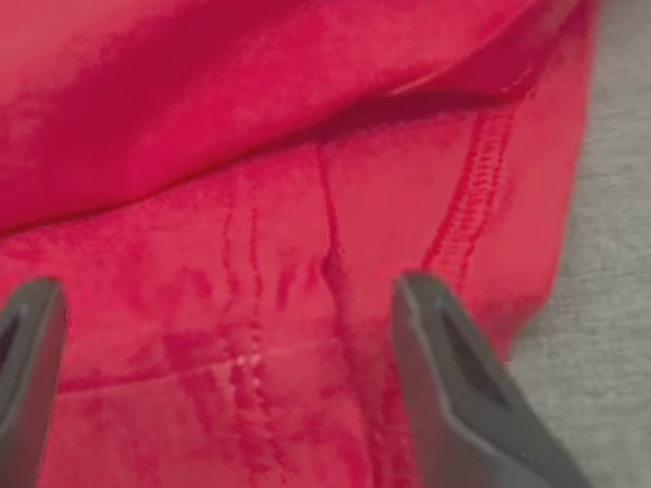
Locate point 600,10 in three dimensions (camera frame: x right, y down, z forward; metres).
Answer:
(0.049, -0.042, 0.150)

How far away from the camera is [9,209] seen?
0.132 meters

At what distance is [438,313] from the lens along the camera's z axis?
3.87 inches

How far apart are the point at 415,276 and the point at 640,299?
33 mm

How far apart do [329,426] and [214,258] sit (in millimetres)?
33

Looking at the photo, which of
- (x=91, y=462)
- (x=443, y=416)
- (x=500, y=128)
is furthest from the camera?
(x=500, y=128)

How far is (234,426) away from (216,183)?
4.4 cm

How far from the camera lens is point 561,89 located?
0.140 m

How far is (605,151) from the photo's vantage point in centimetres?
13.1

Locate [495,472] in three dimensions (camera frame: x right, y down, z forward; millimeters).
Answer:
(15, 21, 80)

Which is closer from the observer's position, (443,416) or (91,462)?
(443,416)

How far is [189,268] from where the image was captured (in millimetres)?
127

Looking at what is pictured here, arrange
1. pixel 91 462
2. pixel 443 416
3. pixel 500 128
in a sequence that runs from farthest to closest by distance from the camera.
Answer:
pixel 500 128, pixel 91 462, pixel 443 416

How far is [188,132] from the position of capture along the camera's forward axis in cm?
13.6

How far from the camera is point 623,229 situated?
4.79 inches

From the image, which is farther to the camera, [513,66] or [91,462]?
[513,66]

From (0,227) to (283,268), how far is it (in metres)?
0.051

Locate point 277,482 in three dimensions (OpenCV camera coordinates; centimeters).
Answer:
(-0.6, 3.0, 10.6)

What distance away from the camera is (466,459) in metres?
0.084

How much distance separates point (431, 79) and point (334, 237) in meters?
0.032

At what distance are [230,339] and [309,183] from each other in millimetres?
30

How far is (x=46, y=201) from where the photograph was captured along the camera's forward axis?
133 millimetres
